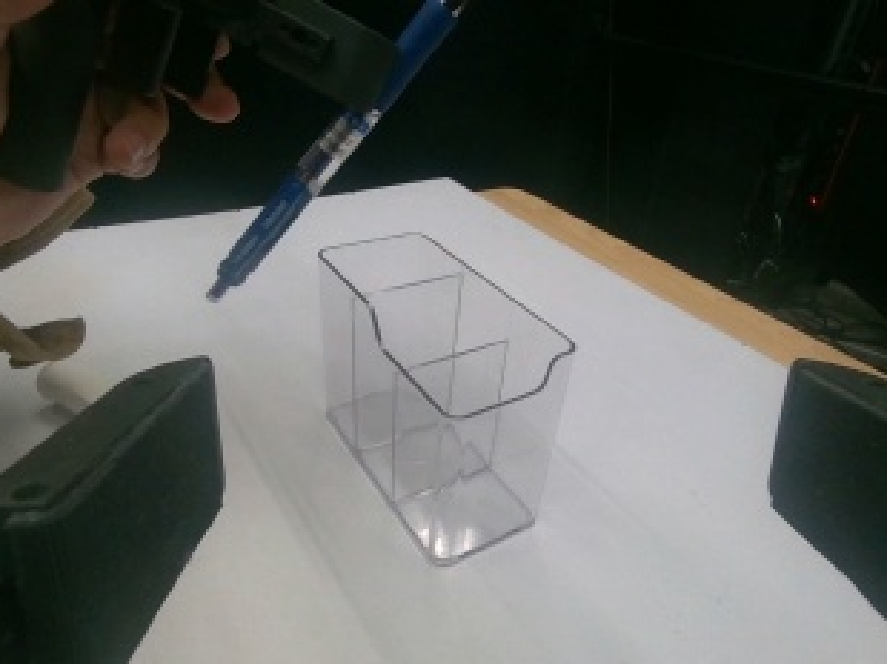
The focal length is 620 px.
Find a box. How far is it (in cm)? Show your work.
Pixel: (450, 364)
Opposite edges: (444, 250), (458, 559)
Size in pixels = sqrt((458 - 444)^2 + (559 - 250)^2) = 309 px
Real size: about 14.9 cm
Distance = focal length * real size / size in pixels = 620 * 14.9 / 309 = 29.9 cm
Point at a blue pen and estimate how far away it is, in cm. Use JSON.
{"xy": [427, 30], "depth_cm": 19.7}
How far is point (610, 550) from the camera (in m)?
0.290
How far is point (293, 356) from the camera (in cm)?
41.0
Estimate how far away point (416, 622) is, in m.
0.253
